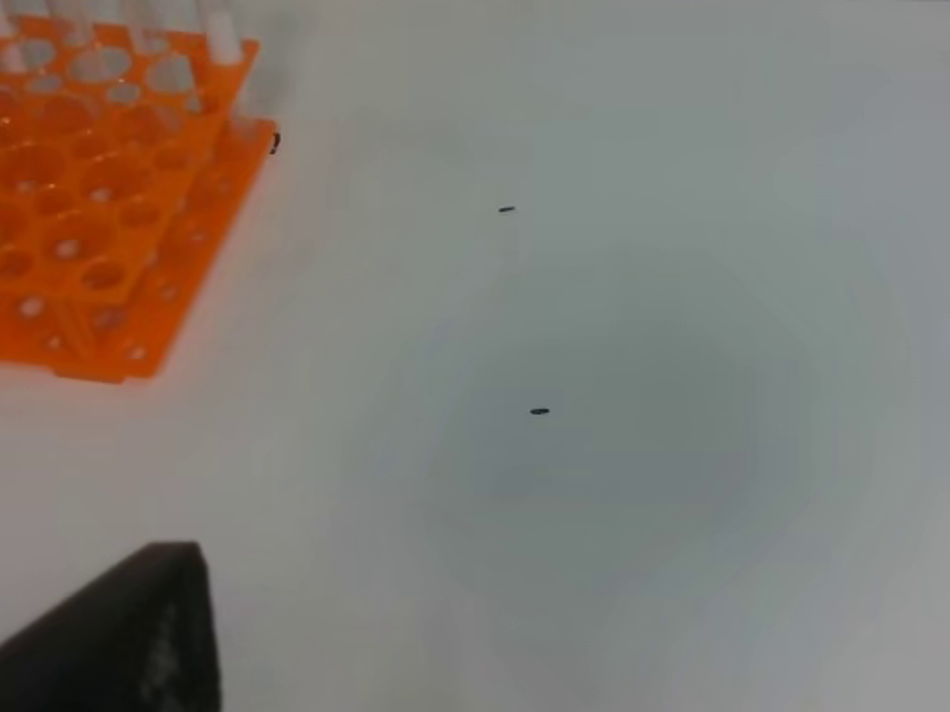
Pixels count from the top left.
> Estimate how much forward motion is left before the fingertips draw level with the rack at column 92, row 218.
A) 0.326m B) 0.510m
A) 0.326m
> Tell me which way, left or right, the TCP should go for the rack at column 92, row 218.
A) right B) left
B) left
